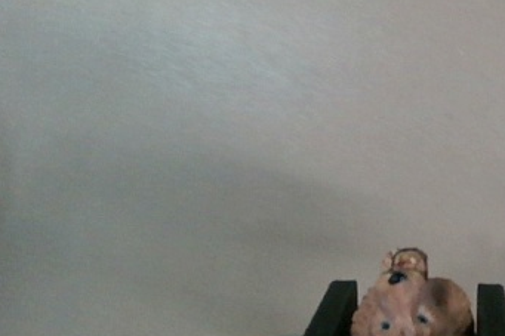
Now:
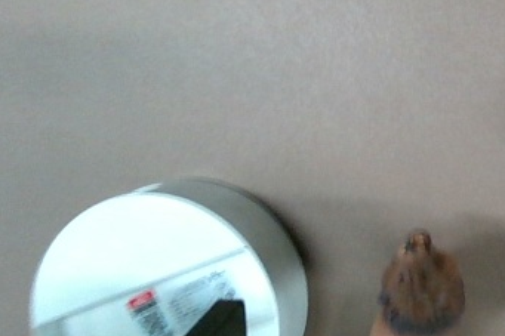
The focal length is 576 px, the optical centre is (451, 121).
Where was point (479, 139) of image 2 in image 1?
[76, 63]
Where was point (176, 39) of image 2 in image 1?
out of view
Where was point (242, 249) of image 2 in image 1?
out of view
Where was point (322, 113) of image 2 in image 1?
out of view
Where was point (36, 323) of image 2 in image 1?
out of view
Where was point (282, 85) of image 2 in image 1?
out of view
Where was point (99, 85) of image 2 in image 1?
out of view
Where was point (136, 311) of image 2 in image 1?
out of view
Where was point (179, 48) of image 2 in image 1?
out of view
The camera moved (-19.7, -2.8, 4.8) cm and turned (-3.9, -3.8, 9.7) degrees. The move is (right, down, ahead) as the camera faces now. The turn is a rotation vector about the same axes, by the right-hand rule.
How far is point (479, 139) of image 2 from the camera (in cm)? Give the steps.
In image 1: (76, 63)
Lens distortion: small
Without the rotation = (76, 63) rotated by (3.9, 3.8, -9.7) degrees = (119, 85)
Parallax in x = 119 − 479 = -360 px
Pixels from centre = 119 − 451 = -332 px
Depth = (focal length × move right − pixels from centre × move ahead) / parallax = (576 × (-19.7) − (-332) × 4.8) / (-360) = (-11347.2 − (-1593.6)) / (-360) = -9753.6 / (-360) = 27.1 cm
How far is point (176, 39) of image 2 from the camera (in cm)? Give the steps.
In image 1: out of view, so can't triangulate
Estimated depth ≈ 27.8 cm
